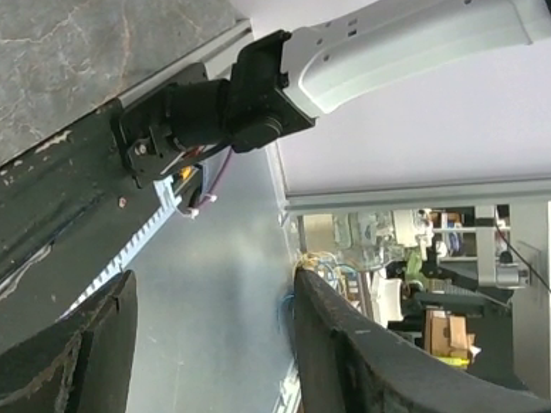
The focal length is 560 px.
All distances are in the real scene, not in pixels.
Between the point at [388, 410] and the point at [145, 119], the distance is 0.460 metres.
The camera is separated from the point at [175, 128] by 0.524 metres.
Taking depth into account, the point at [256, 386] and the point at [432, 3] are 0.530 metres apart.
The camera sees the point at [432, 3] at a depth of 0.399 metres.
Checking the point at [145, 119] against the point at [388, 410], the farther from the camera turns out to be the point at [145, 119].
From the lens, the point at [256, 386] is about 0.741 metres away.
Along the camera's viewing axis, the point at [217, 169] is 0.666 metres out.
